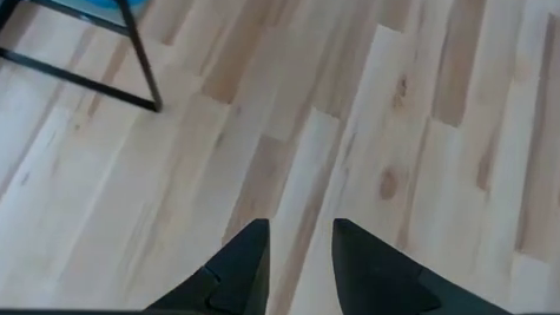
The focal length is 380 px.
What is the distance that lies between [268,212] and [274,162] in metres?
0.057

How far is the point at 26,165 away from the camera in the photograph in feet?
1.268

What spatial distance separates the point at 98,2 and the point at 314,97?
0.820ft

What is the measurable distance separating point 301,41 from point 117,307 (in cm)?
35.7

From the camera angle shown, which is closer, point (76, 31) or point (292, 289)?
point (292, 289)

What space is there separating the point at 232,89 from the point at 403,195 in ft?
0.748

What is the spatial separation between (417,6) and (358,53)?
11.4 cm

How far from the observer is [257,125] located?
17.03 inches

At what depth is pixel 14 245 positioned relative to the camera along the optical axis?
1.191 ft

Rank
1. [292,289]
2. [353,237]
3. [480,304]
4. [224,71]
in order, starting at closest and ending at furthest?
[480,304] < [353,237] < [292,289] < [224,71]

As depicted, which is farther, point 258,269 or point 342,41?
point 342,41

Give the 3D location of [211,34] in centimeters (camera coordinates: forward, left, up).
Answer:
(45.9, 8.2, 14.7)

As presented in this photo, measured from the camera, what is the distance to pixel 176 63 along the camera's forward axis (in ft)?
1.452

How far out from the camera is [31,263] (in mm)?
360

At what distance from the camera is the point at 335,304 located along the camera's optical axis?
0.385 m

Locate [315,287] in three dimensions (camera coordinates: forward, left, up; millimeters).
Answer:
(388, -36, -133)

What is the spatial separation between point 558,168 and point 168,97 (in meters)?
0.470

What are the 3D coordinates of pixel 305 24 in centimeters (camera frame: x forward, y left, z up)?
(48.0, -3.2, 16.5)

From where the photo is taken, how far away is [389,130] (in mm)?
451

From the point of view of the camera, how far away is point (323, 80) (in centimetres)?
46.0

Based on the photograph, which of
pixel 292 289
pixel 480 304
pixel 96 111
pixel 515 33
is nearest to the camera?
pixel 480 304

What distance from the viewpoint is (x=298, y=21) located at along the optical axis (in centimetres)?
48.0

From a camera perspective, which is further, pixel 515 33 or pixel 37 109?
pixel 515 33
